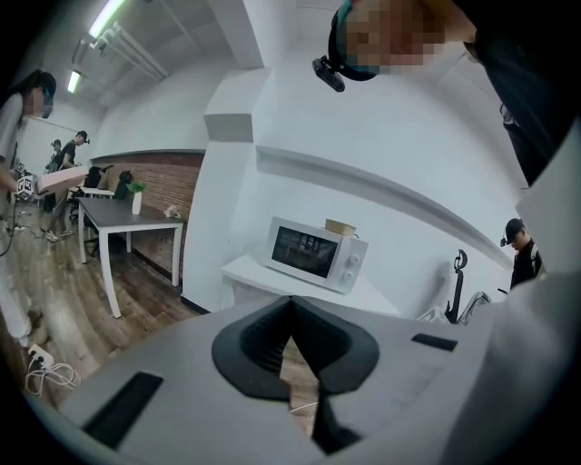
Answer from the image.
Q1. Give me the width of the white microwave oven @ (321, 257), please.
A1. 24.2 cm

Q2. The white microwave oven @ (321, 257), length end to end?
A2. 42.6 cm

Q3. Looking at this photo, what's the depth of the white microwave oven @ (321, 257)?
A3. 56.7 cm

